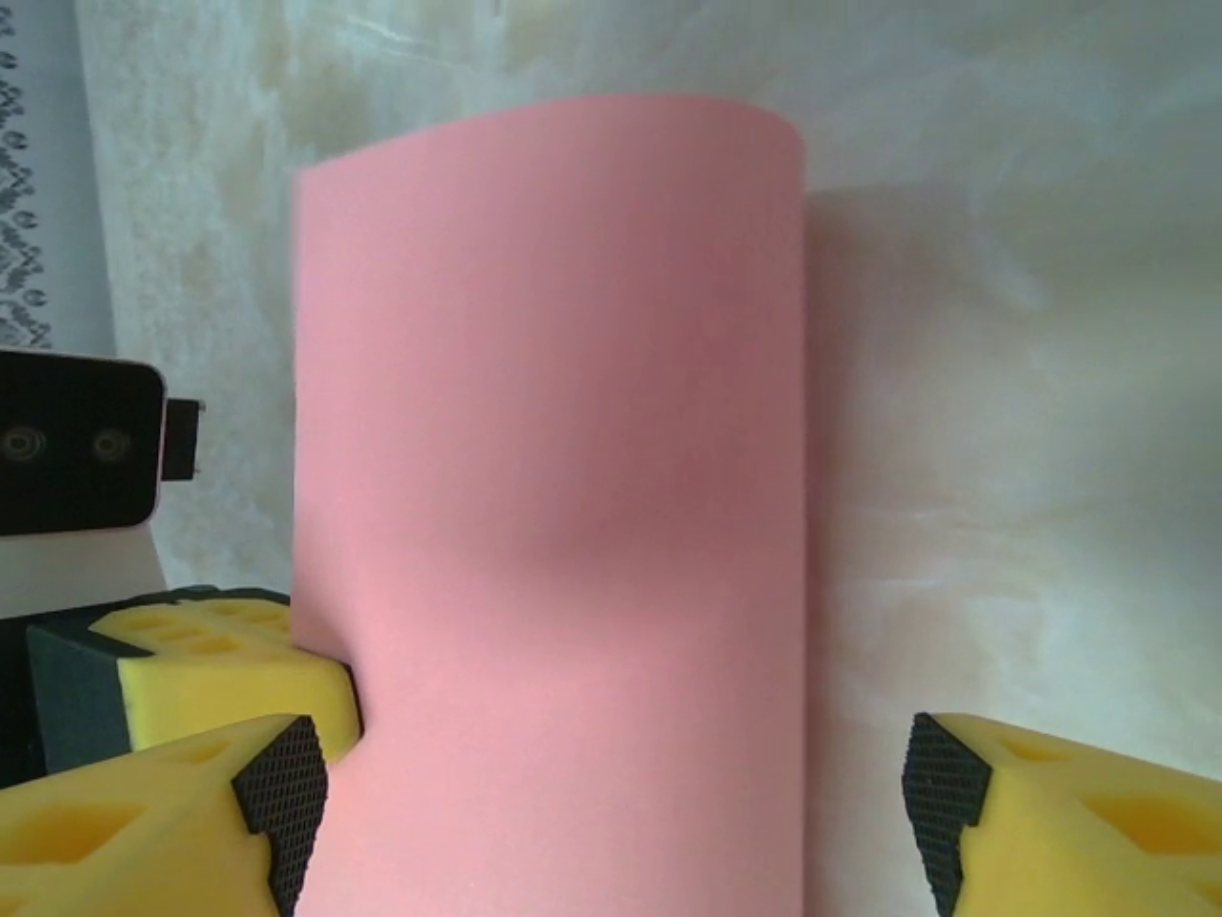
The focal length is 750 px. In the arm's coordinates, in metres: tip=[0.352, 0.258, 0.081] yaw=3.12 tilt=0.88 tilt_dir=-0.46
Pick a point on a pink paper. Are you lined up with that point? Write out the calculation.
Pink paper: at (548, 564)
Going straight down, the gripper lands at: (888, 625)
Gap right in the picture: about -0.026 m
Gap up in the picture: about 0.017 m
Picture right, in the arm's axes = (cos(yaw), sin(yaw)) = (cos(3.12), sin(3.12)) = (-1.000, 0.022)
Picture up, in the arm's axes = (-sin(yaw), cos(yaw)) = (-0.022, -1.000)
Move = gap right * picture right + gap up * picture up = -0.026 * (-1.000, 0.022) + 0.017 * (-0.022, -1.000) = (0.026, -0.018) m
New position = tip + move = (0.352, 0.258) + (0.026, -0.018) = (0.378, 0.240) m
Length of the move = sqrt(0.026^2 + (-0.018)^2) = 0.032 m
Lined up (within 0.02 m)? 0.032 >= 0.02, so no
